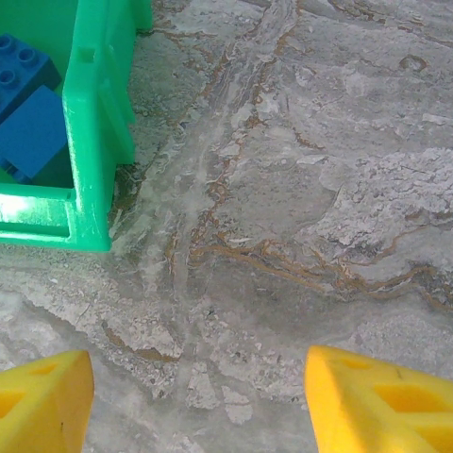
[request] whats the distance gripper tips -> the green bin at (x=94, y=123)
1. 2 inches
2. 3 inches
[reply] 2
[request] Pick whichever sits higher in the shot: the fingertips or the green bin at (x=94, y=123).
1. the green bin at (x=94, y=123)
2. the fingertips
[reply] 1
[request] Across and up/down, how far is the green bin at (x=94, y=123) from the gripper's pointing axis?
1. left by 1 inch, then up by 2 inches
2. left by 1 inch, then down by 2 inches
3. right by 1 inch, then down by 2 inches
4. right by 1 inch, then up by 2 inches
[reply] 1
